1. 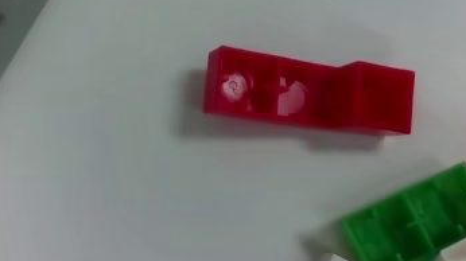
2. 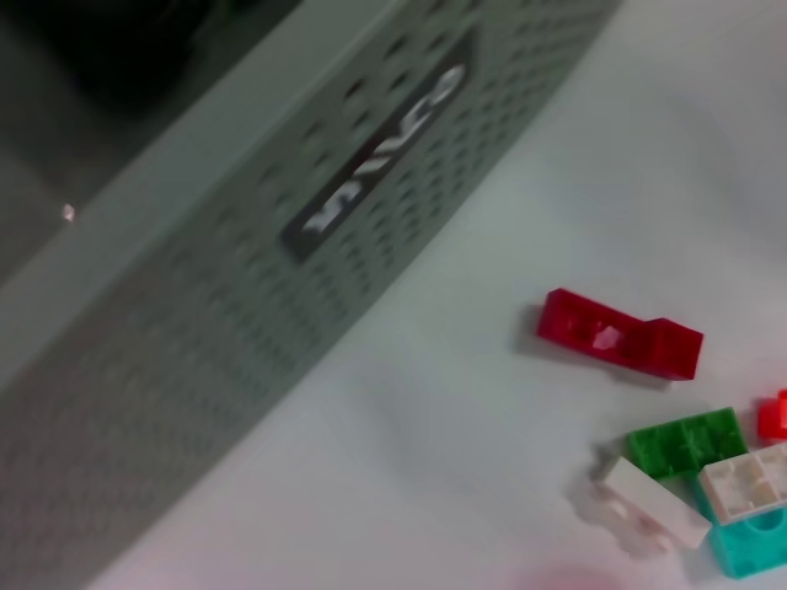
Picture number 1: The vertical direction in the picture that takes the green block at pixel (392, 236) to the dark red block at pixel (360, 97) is up.
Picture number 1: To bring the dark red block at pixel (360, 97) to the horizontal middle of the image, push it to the left.
